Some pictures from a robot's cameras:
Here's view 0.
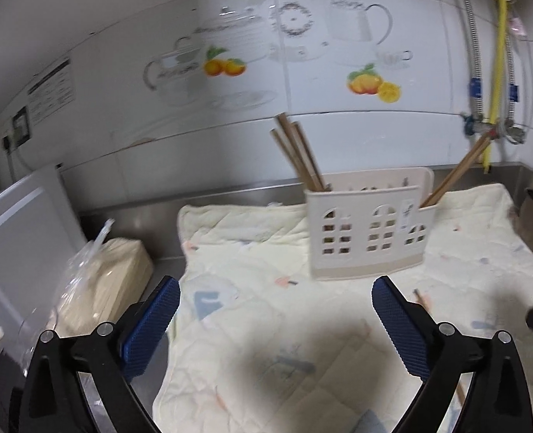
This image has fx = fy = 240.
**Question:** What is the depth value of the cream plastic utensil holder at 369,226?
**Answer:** The depth is 11.3 in.

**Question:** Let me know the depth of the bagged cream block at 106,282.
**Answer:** 12.1 in from the camera.

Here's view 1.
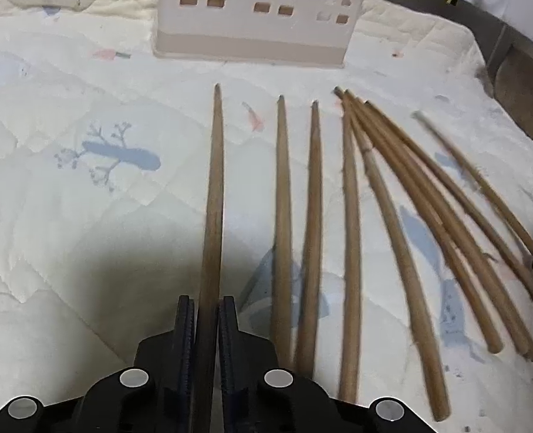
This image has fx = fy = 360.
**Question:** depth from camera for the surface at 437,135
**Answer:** Looks like 11.7 in.

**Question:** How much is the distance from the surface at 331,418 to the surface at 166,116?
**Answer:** About 8.0 in.

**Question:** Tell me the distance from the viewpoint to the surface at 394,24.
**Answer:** Roughly 17.0 in.

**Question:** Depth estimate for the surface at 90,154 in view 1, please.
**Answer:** Roughly 7.1 in.

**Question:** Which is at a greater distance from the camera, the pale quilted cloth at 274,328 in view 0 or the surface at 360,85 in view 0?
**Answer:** Probably the surface at 360,85 in view 0.

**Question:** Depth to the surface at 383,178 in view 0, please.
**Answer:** The depth is 12.5 in.

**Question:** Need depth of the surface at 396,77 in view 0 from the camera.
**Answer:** It's about 12.4 in away.

